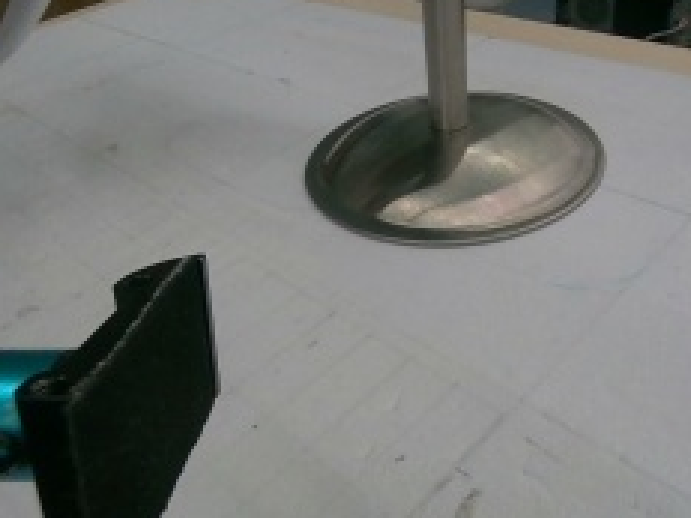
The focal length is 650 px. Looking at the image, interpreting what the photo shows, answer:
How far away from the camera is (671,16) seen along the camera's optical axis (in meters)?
1.54

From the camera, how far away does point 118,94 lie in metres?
0.46

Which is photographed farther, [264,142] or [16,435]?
[264,142]

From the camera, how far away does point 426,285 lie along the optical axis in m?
0.25

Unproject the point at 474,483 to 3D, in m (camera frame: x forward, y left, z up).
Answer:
(0.179, -0.036, -0.063)

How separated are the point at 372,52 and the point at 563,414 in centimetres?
33.0

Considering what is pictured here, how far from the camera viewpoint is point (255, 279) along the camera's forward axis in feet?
0.88

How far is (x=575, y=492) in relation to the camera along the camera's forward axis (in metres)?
0.17

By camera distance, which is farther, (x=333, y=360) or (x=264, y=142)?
(x=264, y=142)

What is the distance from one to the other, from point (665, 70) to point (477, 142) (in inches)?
5.77

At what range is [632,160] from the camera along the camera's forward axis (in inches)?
11.67

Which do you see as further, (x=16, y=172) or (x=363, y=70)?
(x=363, y=70)

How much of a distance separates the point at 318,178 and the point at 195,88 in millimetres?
175

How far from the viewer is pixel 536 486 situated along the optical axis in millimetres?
174

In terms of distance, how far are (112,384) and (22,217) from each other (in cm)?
30.4

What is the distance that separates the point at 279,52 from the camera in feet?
1.58

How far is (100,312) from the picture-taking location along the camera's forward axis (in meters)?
0.27

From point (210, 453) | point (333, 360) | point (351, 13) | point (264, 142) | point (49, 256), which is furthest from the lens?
point (351, 13)

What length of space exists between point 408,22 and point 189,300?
444mm

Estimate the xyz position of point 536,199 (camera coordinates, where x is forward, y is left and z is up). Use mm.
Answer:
(275, -82, 26)

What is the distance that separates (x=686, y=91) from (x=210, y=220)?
0.854ft

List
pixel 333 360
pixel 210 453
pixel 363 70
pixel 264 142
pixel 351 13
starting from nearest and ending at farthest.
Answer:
pixel 210 453 → pixel 333 360 → pixel 264 142 → pixel 363 70 → pixel 351 13

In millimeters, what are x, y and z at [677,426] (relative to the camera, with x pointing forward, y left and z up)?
(181, -96, -49)
